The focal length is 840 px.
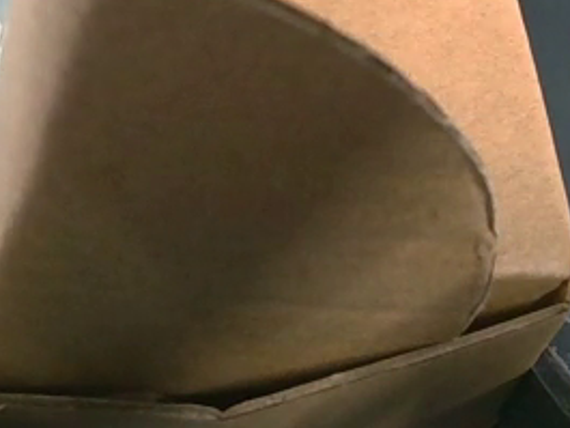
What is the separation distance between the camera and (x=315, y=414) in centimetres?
9.3

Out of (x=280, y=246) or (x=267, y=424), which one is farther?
(x=267, y=424)

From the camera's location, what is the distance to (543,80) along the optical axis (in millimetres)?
329

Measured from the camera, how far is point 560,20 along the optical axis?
0.346 meters

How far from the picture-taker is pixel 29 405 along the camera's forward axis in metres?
0.086

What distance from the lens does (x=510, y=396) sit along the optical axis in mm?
103

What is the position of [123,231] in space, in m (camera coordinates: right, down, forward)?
(-0.013, 0.001, 0.070)

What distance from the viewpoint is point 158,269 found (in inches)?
2.93

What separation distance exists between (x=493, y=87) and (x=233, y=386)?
0.138 ft

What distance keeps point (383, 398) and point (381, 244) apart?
0.025m

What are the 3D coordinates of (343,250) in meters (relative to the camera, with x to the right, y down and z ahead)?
(0.005, 0.003, 0.075)

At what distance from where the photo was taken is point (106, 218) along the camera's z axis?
6.8 centimetres

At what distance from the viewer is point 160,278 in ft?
0.247

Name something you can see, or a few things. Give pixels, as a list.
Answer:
- box (259, 50)

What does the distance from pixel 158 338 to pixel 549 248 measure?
0.126 feet
